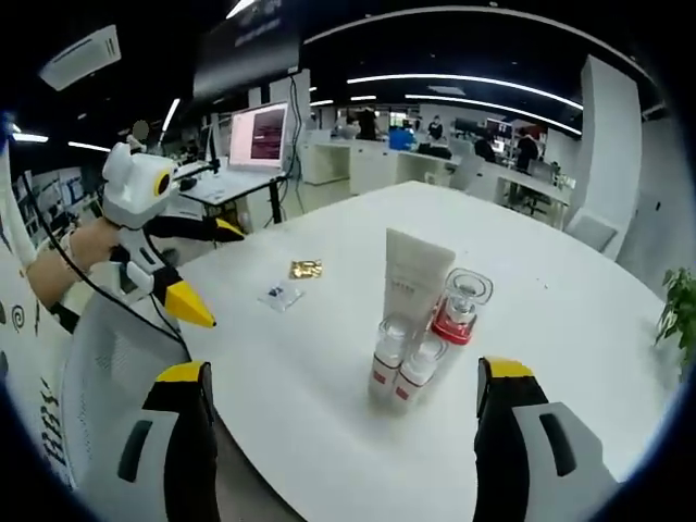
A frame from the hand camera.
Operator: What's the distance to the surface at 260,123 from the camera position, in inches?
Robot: 25.4
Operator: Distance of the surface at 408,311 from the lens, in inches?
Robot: 7.8
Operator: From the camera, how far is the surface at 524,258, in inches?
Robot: 19.5
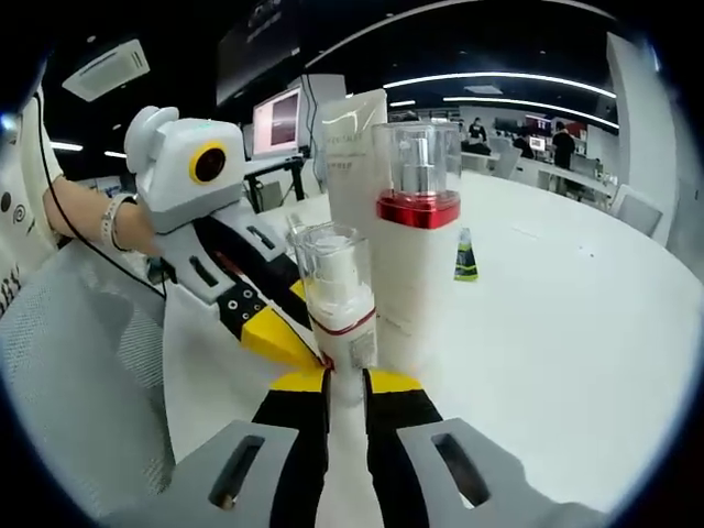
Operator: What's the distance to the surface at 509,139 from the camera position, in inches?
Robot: 89.6
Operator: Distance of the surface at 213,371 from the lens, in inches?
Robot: 6.8
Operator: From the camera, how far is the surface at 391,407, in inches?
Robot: 3.0
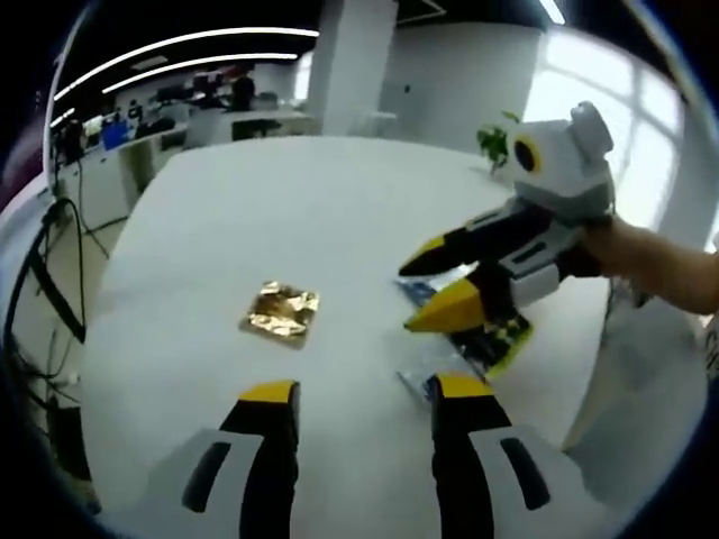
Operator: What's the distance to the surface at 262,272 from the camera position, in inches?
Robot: 10.0
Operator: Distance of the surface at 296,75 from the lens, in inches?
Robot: 137.5
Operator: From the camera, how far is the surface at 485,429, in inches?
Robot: 2.4
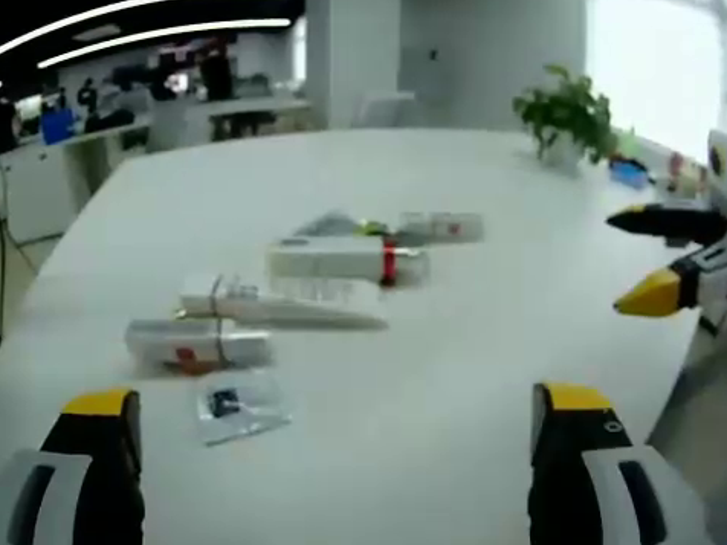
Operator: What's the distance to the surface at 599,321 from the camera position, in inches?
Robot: 11.7
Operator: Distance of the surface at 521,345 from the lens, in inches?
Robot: 10.8
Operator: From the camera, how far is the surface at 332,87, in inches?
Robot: 98.2
